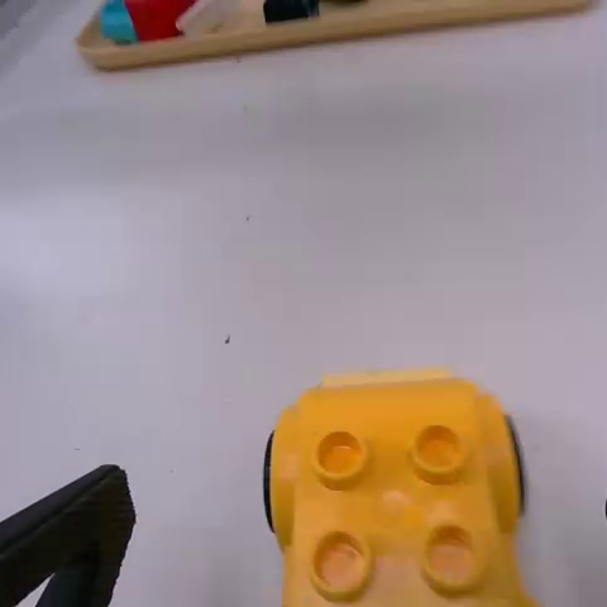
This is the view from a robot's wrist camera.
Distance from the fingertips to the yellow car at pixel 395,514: 1.6 centimeters.
